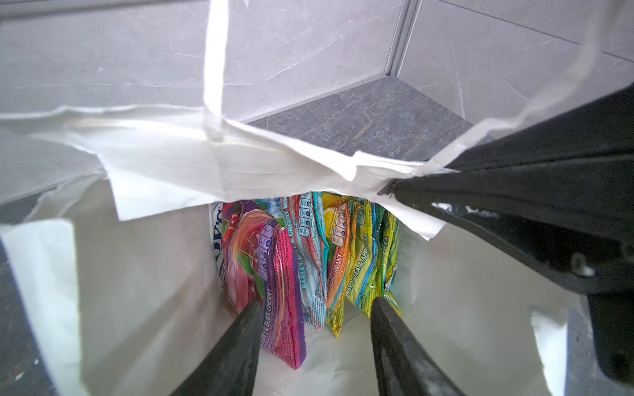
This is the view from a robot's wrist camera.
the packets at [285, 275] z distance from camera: 17 cm
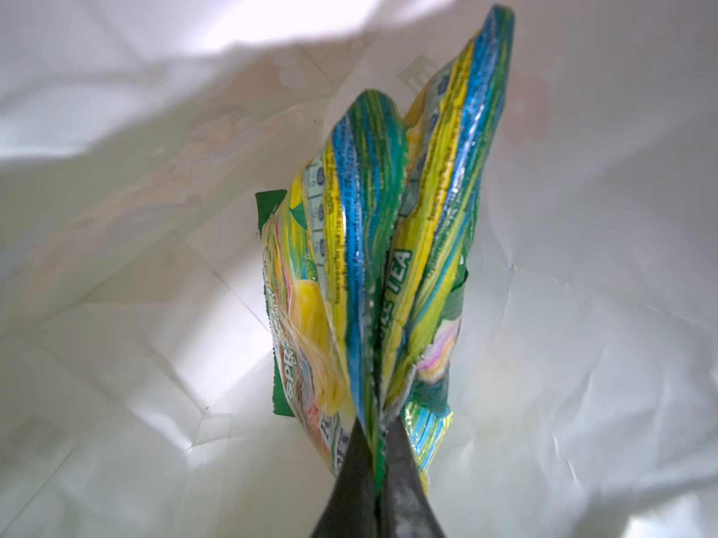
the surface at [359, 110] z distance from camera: 8 cm
